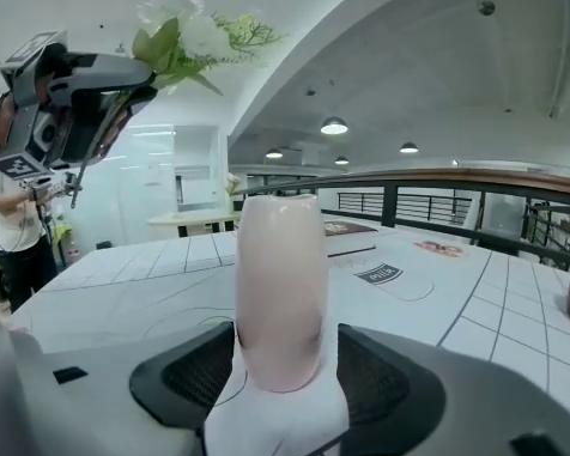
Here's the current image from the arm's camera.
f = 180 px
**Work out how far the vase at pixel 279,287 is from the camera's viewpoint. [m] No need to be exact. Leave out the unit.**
0.08

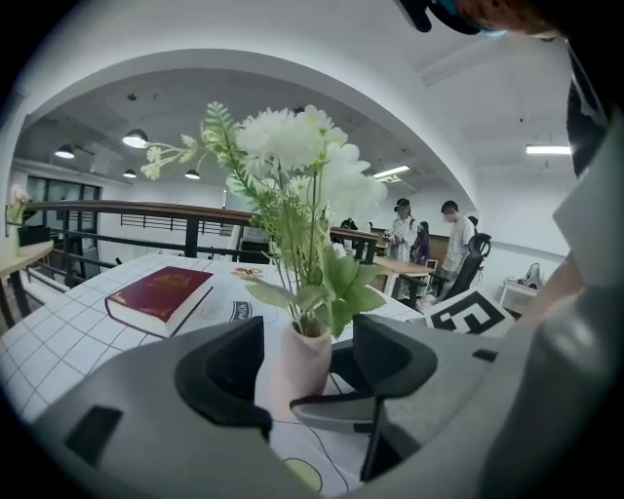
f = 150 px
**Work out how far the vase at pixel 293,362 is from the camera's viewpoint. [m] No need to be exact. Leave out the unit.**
0.11

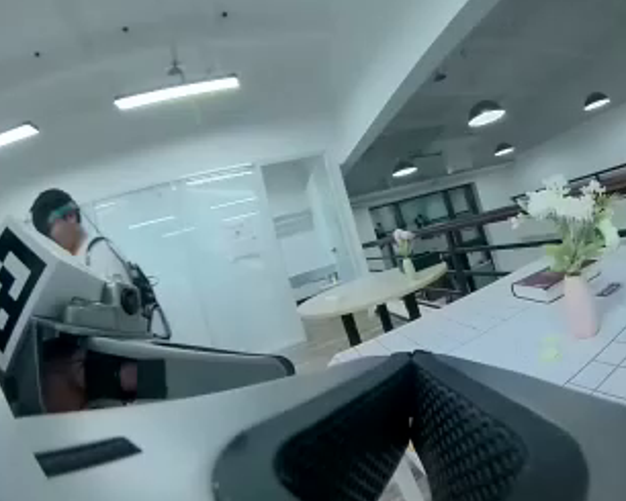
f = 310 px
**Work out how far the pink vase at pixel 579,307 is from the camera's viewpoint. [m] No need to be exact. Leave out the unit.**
0.42

